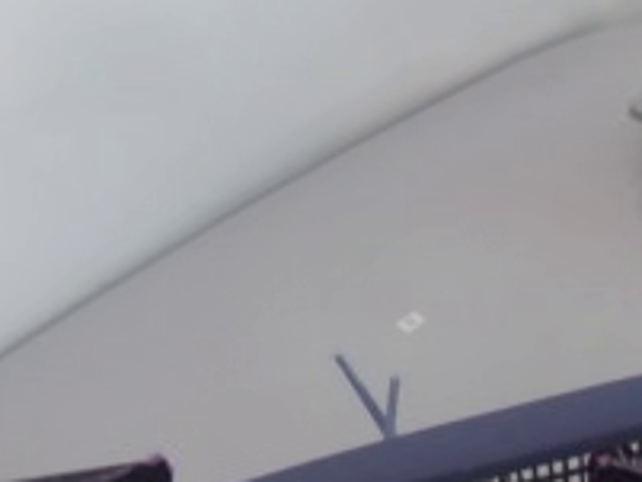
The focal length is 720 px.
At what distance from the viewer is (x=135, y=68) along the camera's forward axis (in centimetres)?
64.1

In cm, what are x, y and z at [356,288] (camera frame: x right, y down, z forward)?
(2.8, 3.9, 58.3)

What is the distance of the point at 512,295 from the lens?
0.525 metres

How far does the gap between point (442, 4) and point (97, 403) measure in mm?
552

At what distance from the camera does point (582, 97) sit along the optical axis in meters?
0.732

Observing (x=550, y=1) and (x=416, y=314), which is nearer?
(x=416, y=314)

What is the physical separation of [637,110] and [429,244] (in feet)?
0.711

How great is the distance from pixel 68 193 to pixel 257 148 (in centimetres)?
19.7

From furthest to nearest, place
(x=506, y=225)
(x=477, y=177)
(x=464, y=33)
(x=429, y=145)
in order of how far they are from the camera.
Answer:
(x=464, y=33) > (x=429, y=145) > (x=477, y=177) > (x=506, y=225)

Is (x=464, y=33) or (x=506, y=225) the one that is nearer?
(x=506, y=225)

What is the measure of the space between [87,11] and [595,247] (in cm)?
47.4

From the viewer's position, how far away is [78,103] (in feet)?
2.057

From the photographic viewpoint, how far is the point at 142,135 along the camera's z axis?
0.670 metres

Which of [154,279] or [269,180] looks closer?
[154,279]

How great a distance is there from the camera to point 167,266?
692mm

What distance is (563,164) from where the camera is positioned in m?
0.641

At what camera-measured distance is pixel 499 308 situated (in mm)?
518

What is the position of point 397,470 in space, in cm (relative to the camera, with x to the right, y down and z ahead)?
(1.9, 5.8, 17.4)

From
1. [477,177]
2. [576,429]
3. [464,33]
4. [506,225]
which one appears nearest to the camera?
[576,429]

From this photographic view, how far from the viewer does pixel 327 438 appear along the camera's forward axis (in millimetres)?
468

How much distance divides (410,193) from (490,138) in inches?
4.33

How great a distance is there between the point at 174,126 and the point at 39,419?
0.299m

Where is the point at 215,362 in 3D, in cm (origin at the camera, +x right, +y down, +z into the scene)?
(-8.4, 9.5, 56.2)
